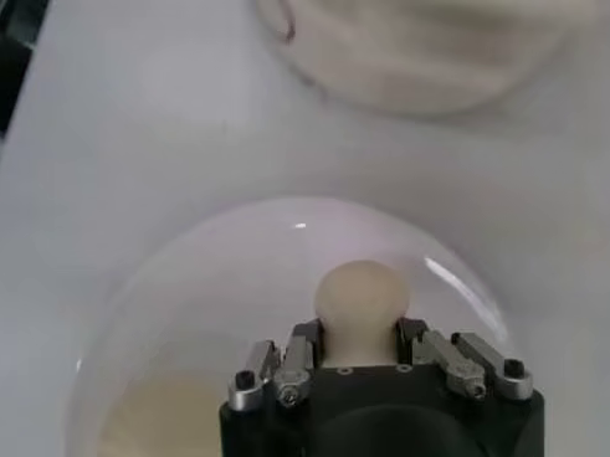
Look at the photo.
Prompt: Quick one: depth of the plate at (x=186, y=292), in mm?
Response: The plate at (x=186, y=292) sits 298 millimetres from the camera.

Prompt: Distance of the point at (x=285, y=135) from the lens, in mm?
Response: The image puts the point at (x=285, y=135) at a depth of 335 millimetres.

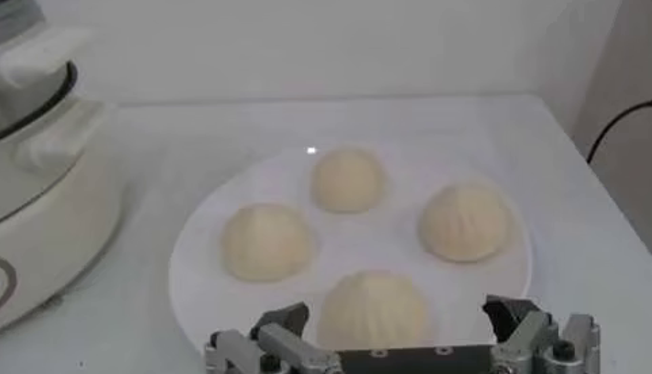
Prompt: Quick one: depth of the point at (x=460, y=149), in mm?
Response: The point at (x=460, y=149) sits 542 millimetres from the camera.

Prompt: Distance of the point at (x=182, y=45) from the lens, in mm?
Response: The image puts the point at (x=182, y=45) at a depth of 672 millimetres.

